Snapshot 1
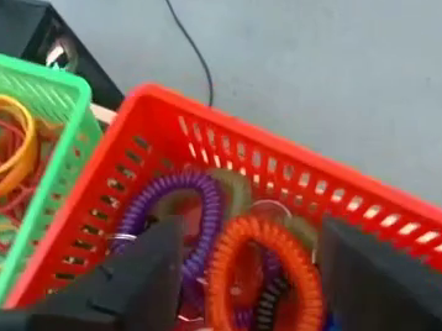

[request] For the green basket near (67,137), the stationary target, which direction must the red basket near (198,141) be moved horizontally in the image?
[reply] Left.
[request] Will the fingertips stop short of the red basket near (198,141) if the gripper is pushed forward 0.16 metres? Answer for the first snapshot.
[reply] No.
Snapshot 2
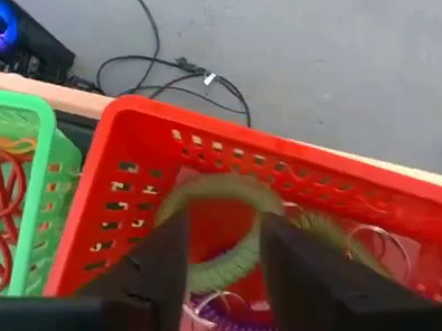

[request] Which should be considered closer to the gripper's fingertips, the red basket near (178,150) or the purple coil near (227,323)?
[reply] The red basket.
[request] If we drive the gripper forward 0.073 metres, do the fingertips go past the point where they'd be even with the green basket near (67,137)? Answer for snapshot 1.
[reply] Yes.
